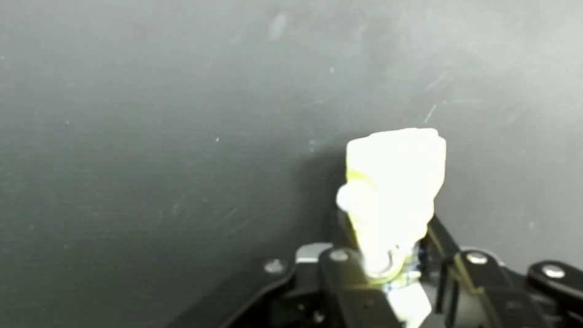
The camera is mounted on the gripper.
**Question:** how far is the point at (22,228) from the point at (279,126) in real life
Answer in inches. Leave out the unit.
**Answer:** 3.9

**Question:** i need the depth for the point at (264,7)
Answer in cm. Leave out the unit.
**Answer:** 16.3

